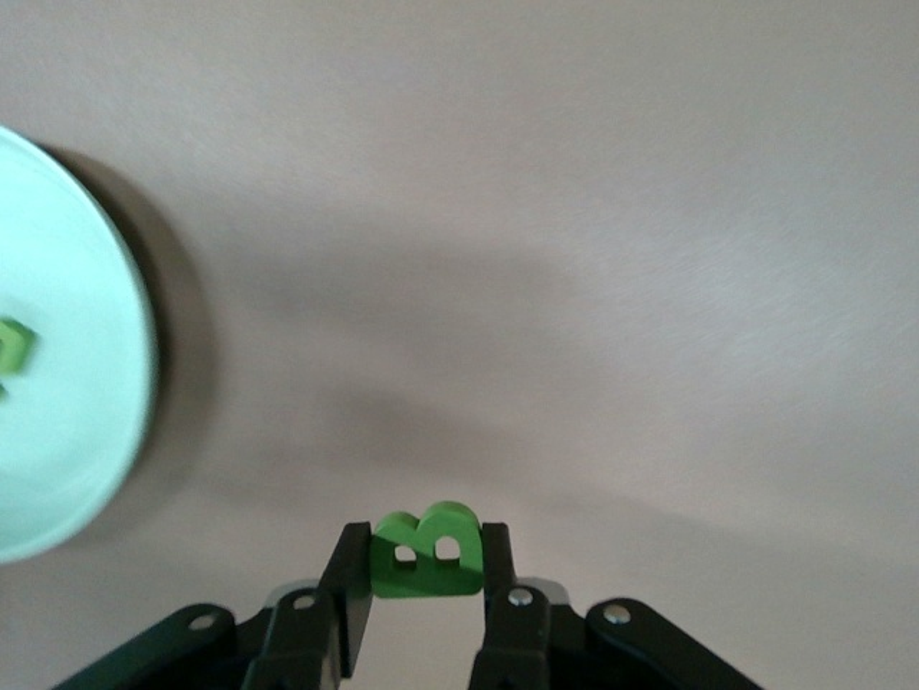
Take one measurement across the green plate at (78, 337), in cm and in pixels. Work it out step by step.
Physical size ≈ 14.8 cm
Opposite edges: (78, 183), (78, 531)
Size in pixels = 531 - 183 = 348 px
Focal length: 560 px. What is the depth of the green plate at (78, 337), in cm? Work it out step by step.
Distance from the camera = focal length * physical size / size in pixels = 560 * 14.8 / 348 = 23.8 cm
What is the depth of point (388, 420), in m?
0.247
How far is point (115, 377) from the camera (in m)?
0.251
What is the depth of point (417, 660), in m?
0.258
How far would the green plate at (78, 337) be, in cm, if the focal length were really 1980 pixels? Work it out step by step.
Distance from the camera = focal length * physical size / size in pixels = 1980 * 14.8 / 348 = 84.2 cm
